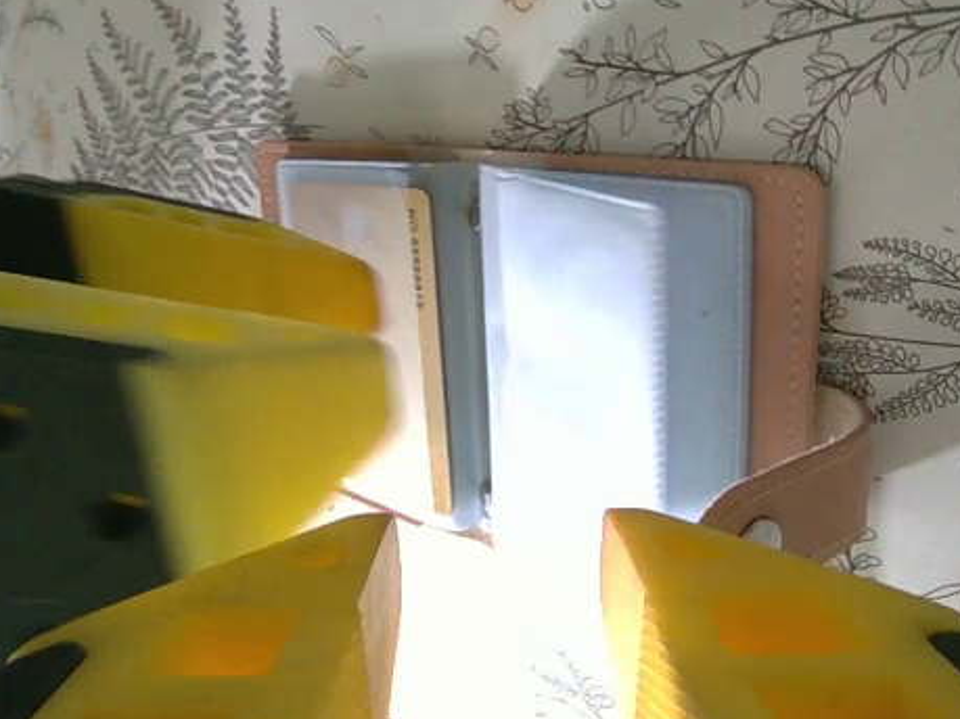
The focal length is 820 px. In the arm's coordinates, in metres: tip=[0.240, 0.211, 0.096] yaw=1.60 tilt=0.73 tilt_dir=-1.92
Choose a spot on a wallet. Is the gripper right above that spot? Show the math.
Wallet: pixel (603, 318)
Where the gripper would land: (774, 358)
Offset right in the picture ≈ -0.033 m
Offset up in the picture ≈ 0.005 m
Picture right, in the arm's axes = (cos(yaw), sin(yaw)) = (cos(1.60), sin(1.60)) = (-0.029, 1.000)
Picture up, in the arm's axes = (-sin(yaw), cos(yaw)) = (-1.000, -0.029)
Move = offset right × picture right + offset up × picture up = -0.033 × (-0.029, 1.000) + 0.005 × (-1.000, -0.029) = (-0.004, -0.033) m
Goal = tip + move = (0.240, 0.211) + (-0.004, -0.033) = (0.236, 0.178) m
Distance to move = √((-0.004)² + (-0.033)²) = 0.033 m
Lined up (within 0.02 m)? 0.033 ≥ 0.02, so no
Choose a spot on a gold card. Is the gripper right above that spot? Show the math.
Gold card: pixel (381, 224)
Where the gripper would land: (774, 358)
Offset right in the picture ≈ -0.094 m
Offset up in the picture ≈ 0.019 m
Picture right, in the arm's axes = (cos(yaw), sin(yaw)) = (cos(1.60), sin(1.60)) = (-0.029, 1.000)
Picture up, in the arm's axes = (-sin(yaw), cos(yaw)) = (-1.000, -0.029)
Move = offset right × picture right + offset up × picture up = -0.094 × (-0.029, 1.000) + 0.019 × (-1.000, -0.029) = (-0.016, -0.095) m
Goal = tip + move = (0.240, 0.211) + (-0.016, -0.095) = (0.224, 0.116) m
Distance to move = √((-0.016)² + (-0.095)²) = 0.096 m
Lined up (within 0.02 m)? 0.096 ≥ 0.02, so no
